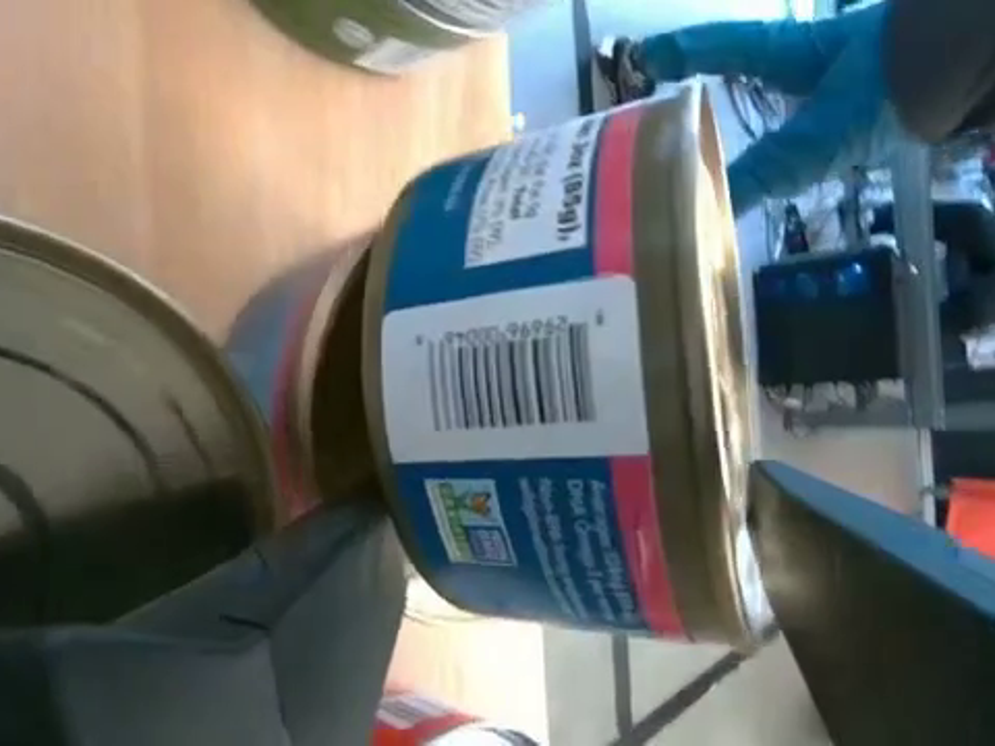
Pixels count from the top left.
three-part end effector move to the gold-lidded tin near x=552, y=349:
left 1 cm, then up 3 cm, then back 2 cm
